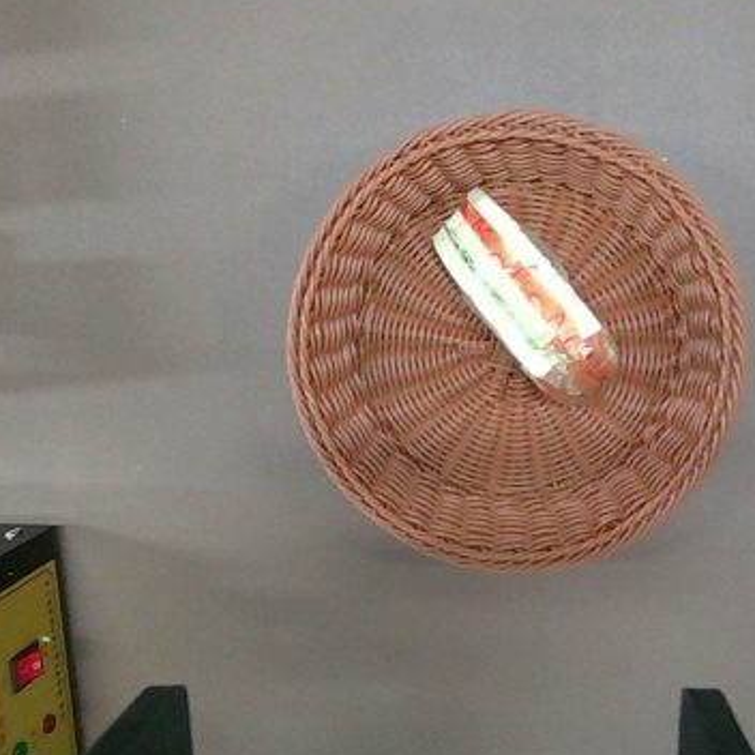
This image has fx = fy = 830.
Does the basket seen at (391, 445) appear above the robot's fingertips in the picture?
yes
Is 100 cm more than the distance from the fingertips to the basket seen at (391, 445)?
yes
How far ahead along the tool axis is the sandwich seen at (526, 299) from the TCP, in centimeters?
32.5
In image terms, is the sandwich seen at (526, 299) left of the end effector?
no
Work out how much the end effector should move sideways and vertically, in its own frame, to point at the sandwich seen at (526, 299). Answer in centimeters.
2.7 right, then 7.6 up
